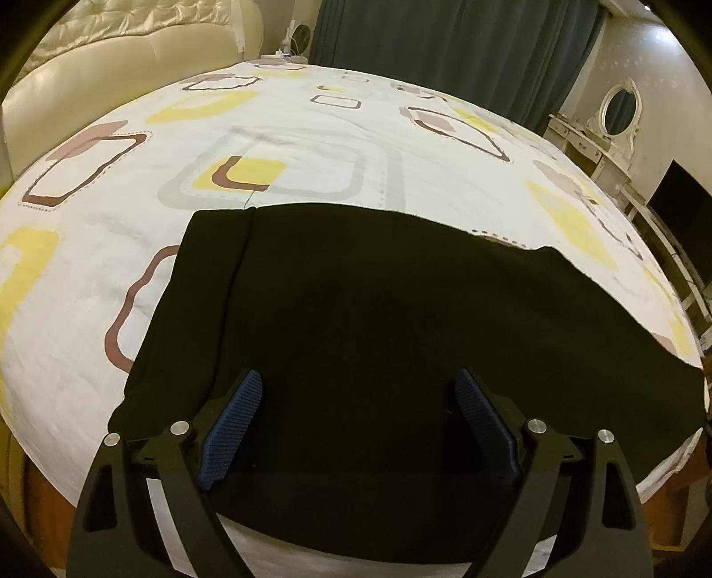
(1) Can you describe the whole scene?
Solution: A bedroom is seen through a wide-angle camera, with a dark garment spread on a bed whose white sheet has yellow, brown and grey rounded shapes. A cream padded headboard is on the left and dark curtains hang at the back. On the right are a white dressing table with an oval mirror and a dark screen.
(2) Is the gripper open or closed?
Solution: The gripper is open.
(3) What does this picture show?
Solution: It shows a piece of black clothing laid on a bed, seen from just behind a gripper's two fingers.
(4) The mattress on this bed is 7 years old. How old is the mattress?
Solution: 7 years old
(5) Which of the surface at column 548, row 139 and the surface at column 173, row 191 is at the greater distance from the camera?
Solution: The surface at column 548, row 139
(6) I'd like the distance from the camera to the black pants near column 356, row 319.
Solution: About 5.5 inches
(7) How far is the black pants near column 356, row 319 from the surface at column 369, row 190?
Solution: About 6.3 inches
